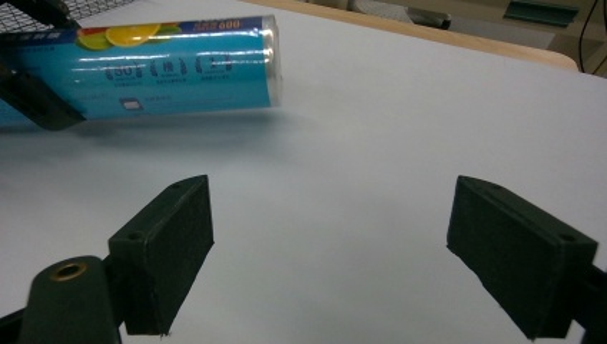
Q: Out of point 50,123 and point 547,328, which one is the farther away?
A: Looks like point 50,123.
Q: Estimate the distance between the camera and point 225,16. I need it in centimeters.
A: 39.3 cm from the camera.
Q: I want to know how far the tube at 165,68 is from the camera. I need it in centimeters.
A: 18.6 cm or so.
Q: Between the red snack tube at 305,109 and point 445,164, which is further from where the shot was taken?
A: I don't see the red snack tube anywhere in the frame.
